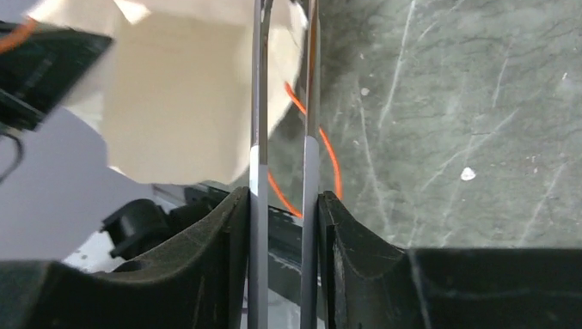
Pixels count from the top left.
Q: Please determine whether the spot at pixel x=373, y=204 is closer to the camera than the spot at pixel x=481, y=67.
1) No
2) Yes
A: 1)
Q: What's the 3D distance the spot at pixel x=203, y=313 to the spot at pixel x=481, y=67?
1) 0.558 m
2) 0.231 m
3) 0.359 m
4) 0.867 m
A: 2)
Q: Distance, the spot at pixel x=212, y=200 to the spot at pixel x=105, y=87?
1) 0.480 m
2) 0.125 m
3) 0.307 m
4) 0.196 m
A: 3)
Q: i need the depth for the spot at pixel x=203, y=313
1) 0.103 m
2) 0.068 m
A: 2)
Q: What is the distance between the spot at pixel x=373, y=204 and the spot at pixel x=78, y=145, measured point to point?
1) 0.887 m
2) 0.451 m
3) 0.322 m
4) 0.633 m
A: 4)
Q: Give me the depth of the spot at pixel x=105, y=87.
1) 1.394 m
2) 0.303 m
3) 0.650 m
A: 2)
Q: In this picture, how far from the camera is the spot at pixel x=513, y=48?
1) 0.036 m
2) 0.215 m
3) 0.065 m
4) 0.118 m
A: 2)
